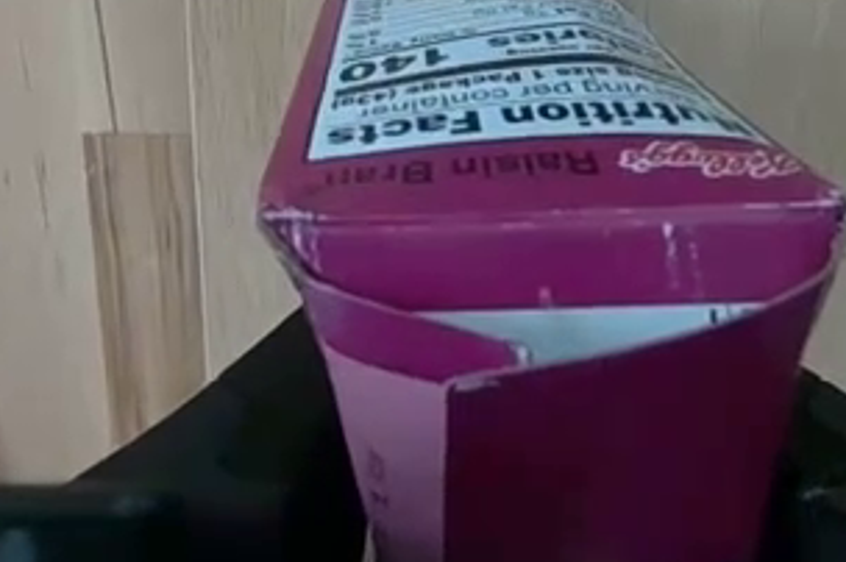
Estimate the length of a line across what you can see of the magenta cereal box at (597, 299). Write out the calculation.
Actual size ≈ 3.2 cm
Edge pixels: (304, 299), (822, 299)
Apparent size = 822 - 304 = 518 px
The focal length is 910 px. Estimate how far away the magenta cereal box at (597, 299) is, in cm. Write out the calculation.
Depth = focal length × actual size / apparent size = 910 × 3.2 / 518 = 5.6 cm
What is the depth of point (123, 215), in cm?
23.3
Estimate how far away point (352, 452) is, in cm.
6.5
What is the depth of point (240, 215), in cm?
19.0
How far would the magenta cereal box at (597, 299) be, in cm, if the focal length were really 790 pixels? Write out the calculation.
Depth = focal length × actual size / apparent size = 790 × 3.2 / 518 = 4.9 cm
